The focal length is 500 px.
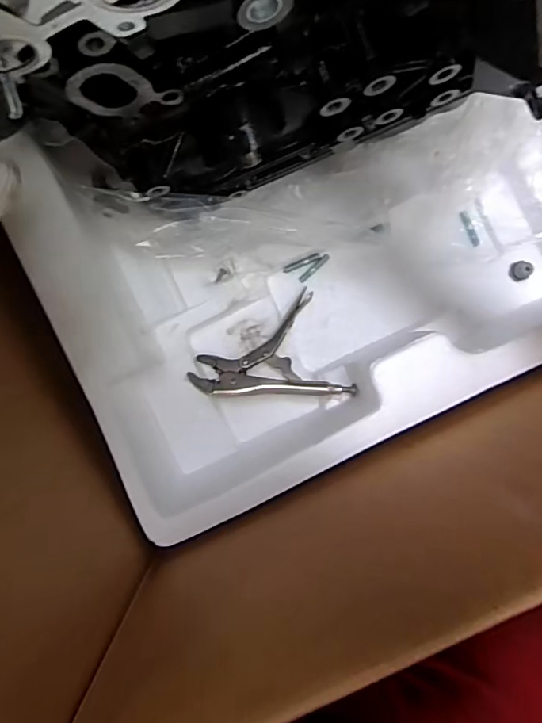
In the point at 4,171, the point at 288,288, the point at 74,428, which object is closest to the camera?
the point at 4,171

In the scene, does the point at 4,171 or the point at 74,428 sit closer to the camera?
the point at 4,171

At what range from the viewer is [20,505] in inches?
12.52

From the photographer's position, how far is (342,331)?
23.97 inches

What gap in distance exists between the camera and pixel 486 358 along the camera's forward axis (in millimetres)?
445

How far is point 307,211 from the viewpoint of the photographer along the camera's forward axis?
0.544 m

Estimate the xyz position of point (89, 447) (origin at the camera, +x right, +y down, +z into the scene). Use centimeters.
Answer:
(-15.1, 7.1, 41.5)

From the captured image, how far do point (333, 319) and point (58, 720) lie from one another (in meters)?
0.458

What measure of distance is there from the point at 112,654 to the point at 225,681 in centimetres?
10.4

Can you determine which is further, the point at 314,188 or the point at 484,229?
the point at 484,229

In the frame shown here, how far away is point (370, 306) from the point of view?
2.021ft

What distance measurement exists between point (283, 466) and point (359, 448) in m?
0.069

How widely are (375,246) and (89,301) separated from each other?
333mm

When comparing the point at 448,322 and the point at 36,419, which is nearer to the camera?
the point at 36,419

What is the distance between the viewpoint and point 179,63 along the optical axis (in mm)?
340

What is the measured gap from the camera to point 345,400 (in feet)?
1.817

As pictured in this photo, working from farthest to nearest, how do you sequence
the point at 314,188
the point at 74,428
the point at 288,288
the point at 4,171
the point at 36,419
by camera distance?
the point at 288,288
the point at 314,188
the point at 74,428
the point at 36,419
the point at 4,171

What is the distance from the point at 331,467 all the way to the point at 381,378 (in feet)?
0.296

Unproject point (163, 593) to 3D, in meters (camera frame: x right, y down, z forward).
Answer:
(-0.078, 0.169, 0.364)

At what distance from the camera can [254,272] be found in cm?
57.2

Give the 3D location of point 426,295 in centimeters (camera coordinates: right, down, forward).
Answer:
(19.5, -8.3, 62.5)

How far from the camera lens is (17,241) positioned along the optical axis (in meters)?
0.416

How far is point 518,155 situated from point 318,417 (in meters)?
0.372
